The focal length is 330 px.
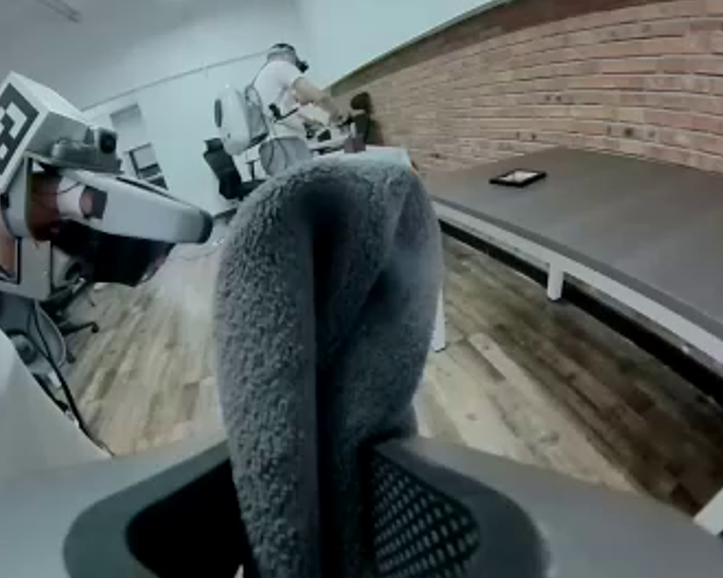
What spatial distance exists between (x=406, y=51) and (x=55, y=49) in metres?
4.43

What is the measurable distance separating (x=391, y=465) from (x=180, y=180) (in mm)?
4840

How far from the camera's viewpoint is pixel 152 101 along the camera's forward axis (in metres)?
3.44

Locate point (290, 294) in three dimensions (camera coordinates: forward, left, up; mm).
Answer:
(80, 17, -1)

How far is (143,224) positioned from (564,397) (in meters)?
1.44

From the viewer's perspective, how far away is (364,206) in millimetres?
87

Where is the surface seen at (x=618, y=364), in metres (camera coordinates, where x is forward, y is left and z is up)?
(1.241, -1.095, -0.323)

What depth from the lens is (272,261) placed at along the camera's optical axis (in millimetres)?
79

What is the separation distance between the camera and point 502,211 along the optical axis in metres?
0.82

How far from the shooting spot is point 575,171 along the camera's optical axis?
1005 mm

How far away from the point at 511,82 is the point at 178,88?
4.03 meters

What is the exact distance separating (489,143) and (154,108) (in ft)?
13.47

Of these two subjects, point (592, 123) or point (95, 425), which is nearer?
point (592, 123)

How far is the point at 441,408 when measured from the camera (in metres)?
1.27

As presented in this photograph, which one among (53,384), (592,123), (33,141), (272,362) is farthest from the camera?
(53,384)

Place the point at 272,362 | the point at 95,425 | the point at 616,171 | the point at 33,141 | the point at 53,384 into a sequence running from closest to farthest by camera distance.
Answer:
1. the point at 272,362
2. the point at 33,141
3. the point at 616,171
4. the point at 95,425
5. the point at 53,384

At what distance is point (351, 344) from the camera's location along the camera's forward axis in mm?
94

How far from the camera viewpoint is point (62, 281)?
19.6 cm

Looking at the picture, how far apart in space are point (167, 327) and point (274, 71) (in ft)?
6.24

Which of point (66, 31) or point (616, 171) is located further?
point (66, 31)

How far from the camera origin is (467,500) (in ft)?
0.23

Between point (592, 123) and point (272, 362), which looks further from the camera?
point (592, 123)

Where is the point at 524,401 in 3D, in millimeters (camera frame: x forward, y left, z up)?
(1216, -637, -436)
